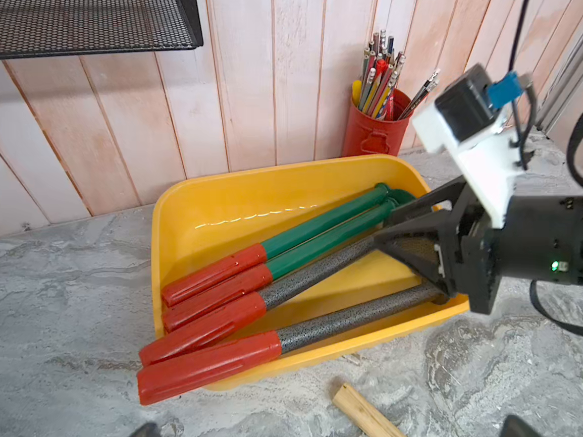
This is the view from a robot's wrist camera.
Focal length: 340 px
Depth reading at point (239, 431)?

33.0 cm

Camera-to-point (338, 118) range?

55.2 cm

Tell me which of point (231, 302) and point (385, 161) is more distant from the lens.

point (385, 161)

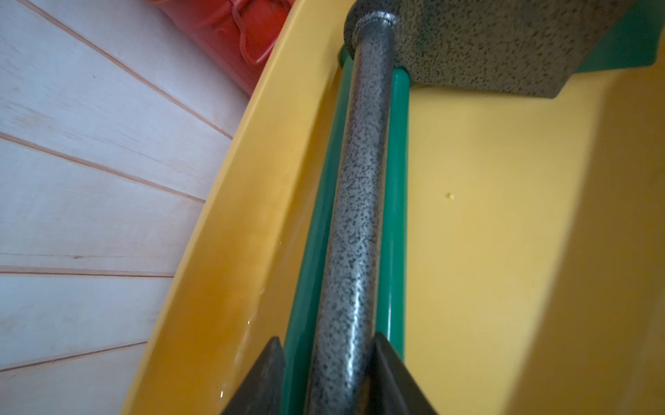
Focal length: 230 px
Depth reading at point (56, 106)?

13.9 cm

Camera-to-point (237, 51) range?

15.2 cm

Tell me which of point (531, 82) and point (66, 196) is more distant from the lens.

point (66, 196)

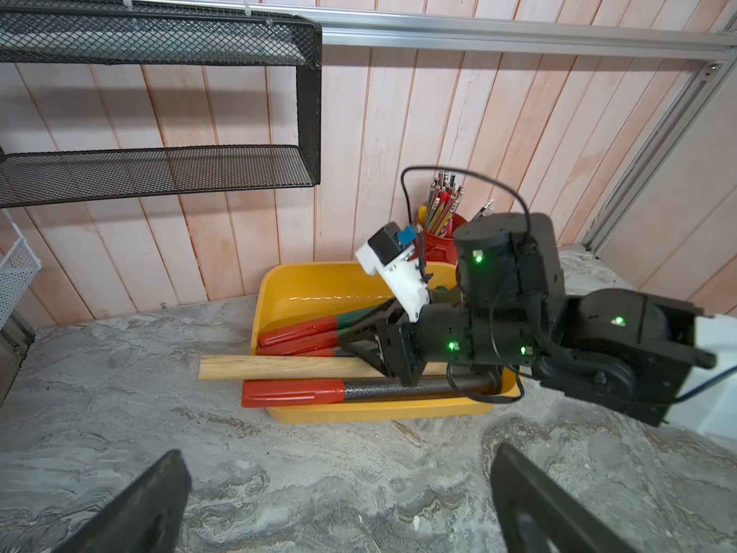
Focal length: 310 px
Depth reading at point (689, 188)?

64.9 cm

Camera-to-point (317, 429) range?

39.4 cm

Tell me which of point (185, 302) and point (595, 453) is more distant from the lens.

point (185, 302)

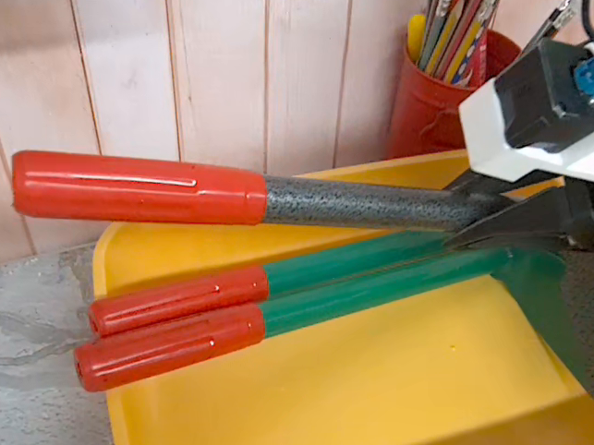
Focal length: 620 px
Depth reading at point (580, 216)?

29.1 cm

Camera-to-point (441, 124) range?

50.4 cm

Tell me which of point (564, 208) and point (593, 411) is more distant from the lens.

point (593, 411)

